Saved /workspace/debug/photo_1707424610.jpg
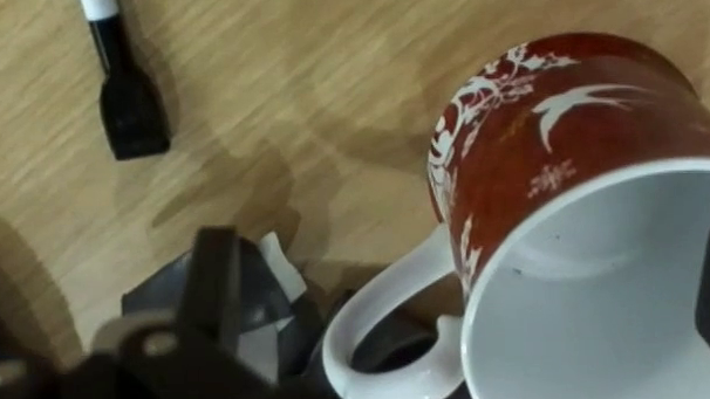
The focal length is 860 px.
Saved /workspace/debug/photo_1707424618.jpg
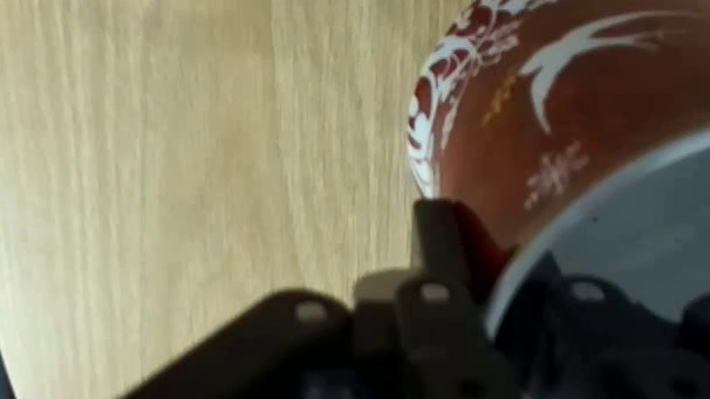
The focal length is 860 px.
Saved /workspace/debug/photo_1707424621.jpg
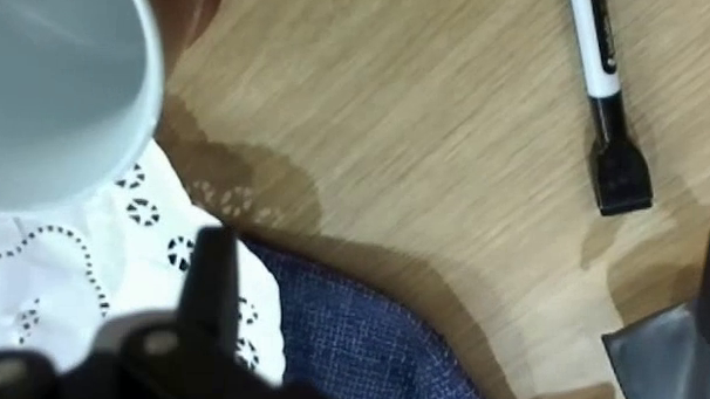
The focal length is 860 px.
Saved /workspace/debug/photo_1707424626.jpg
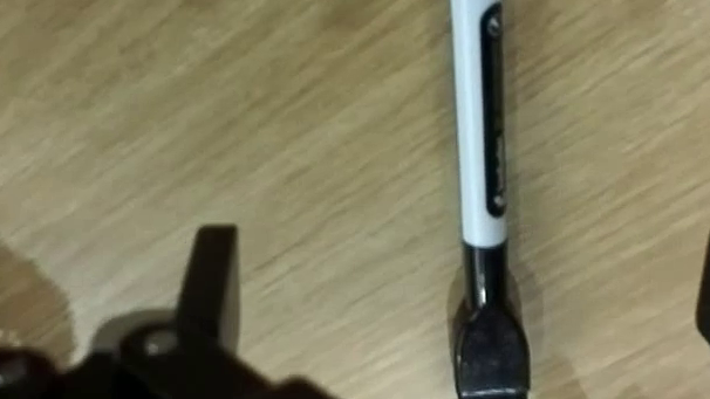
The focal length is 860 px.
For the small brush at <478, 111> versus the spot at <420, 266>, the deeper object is the spot at <420, 266>.
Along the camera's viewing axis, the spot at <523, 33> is 18.7 cm out.
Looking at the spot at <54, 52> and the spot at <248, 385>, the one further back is the spot at <54, 52>.
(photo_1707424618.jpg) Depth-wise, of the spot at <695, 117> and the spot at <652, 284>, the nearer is the spot at <695, 117>.
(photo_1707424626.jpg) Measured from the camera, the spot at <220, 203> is 20.4 cm away.
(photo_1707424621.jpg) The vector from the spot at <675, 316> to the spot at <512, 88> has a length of 9.3 cm.
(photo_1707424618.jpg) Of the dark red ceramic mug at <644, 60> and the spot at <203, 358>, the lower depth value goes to the spot at <203, 358>.
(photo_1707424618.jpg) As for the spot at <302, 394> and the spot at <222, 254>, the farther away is the spot at <222, 254>.
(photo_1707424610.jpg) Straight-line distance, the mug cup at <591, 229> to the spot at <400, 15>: 9.5 cm.
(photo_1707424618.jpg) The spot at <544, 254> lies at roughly 14.0 cm from the camera.
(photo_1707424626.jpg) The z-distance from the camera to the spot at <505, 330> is 20.9 cm.
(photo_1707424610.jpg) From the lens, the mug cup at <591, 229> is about 28.7 cm away.
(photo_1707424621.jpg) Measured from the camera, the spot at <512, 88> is 29.2 cm away.
